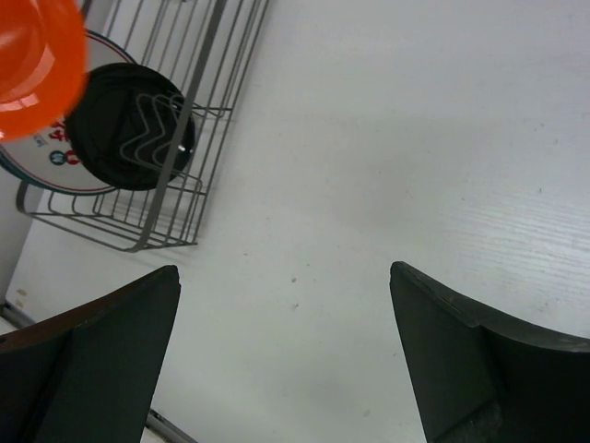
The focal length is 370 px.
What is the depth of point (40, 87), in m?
0.231
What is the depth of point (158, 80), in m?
0.432
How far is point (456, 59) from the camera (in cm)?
35.7
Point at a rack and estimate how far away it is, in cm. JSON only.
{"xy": [181, 53], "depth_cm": 54.5}
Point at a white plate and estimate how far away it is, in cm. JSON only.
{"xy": [43, 156], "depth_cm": 42.9}
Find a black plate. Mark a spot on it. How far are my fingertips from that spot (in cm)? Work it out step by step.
Where the fingertips would meet: pixel (283, 271), depth ≈ 14.9 cm
Black plate: pixel (105, 122), depth ≈ 40.9 cm
Ahead = object depth - fingertip depth = 40.9 - 14.9 = 26.0 cm
Right of the fingertips ≈ -21.1 cm
Down from the fingertips ≈ -13.4 cm
Distance = sqrt(ahead^2 + right^2 + down^2) = sqrt(26.0^2 + (-21.1)^2 + (-13.4)^2) = 36.1 cm
